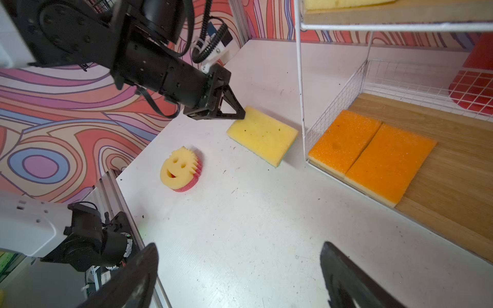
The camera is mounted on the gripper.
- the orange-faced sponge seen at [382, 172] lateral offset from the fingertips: 223 millimeters to the right
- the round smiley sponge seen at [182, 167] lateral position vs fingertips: 129 millimeters to the left
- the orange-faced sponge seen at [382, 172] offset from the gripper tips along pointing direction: 155 millimeters
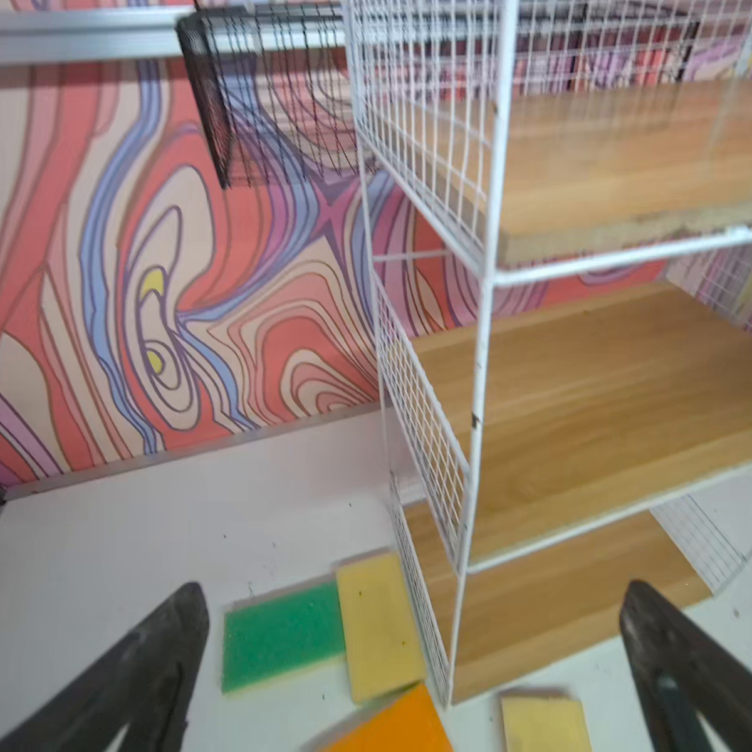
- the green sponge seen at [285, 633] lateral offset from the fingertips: 122 millimeters to the left
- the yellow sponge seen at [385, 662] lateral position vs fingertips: 22 millimeters to the left
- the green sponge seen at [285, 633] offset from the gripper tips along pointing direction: 202 millimeters
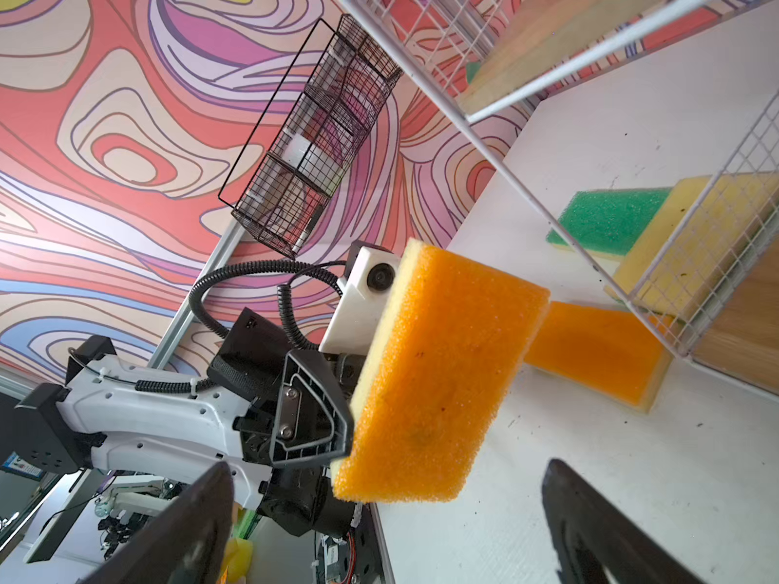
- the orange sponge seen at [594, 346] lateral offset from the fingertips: 190 millimeters to the right
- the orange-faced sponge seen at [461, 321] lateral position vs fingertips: 34 millimeters to the right
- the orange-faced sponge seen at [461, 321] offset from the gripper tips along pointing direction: 53 millimeters
